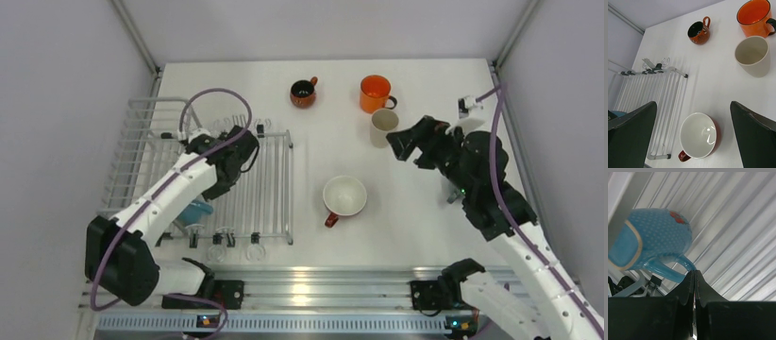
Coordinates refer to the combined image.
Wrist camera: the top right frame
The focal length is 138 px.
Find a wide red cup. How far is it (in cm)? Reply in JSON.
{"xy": [698, 135], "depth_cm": 40.8}
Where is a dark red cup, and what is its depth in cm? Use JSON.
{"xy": [699, 32], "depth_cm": 54.9}
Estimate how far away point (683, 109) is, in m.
0.501
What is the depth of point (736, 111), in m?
0.129
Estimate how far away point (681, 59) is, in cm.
59.9
